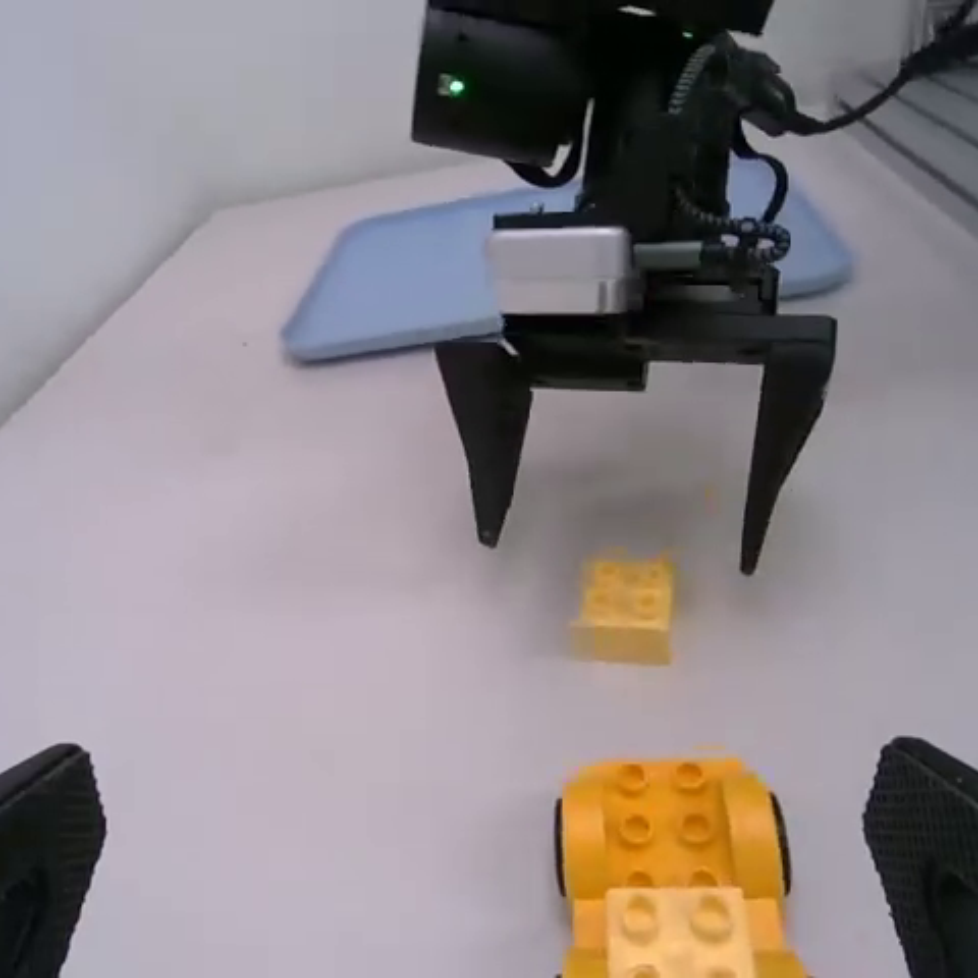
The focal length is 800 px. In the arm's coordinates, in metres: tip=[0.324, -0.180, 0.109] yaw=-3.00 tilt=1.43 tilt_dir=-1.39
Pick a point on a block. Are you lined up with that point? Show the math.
Block: at (679, 936)
Going straight down, the gripper lands: below the image
Offset right in the image ≈ 0.019 m
Offset up in the image ≈ 0.032 m
Image right, in the arm's axes = (cos(yaw), sin(yaw)) = (cos(-3.00), sin(-3.00)) = (-0.990, -0.141)
Image up, in the arm's axes = (-sin(yaw), cos(yaw)) = (0.141, -0.990)
Move = offset right * image right + offset up * image up = 0.019 * (-0.990, -0.141) + 0.032 * (0.141, -0.990) = (-0.014, -0.034) m
Goal = tip + move = (0.324, -0.180) + (-0.014, -0.034) = (0.310, -0.214) m
Length of the move = sqrt((-0.014)^2 + (-0.034)^2) = 0.037 m
Lined up (within 0.02 m)? 0.037 >= 0.02, so no
